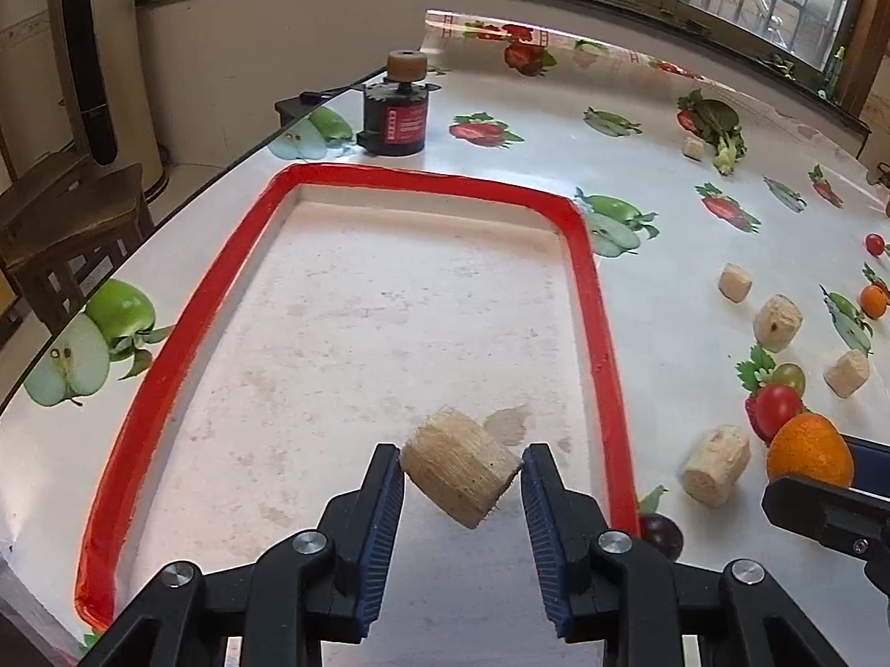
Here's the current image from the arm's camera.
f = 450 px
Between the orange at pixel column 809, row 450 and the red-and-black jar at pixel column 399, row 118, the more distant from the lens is the red-and-black jar.
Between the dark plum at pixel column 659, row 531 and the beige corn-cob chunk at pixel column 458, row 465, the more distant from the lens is the dark plum.
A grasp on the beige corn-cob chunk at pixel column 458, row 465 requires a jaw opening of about 3 centimeters.
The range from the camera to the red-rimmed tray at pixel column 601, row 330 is 22 centimeters.
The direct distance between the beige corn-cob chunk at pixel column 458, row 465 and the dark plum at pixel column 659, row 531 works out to 11 centimeters.
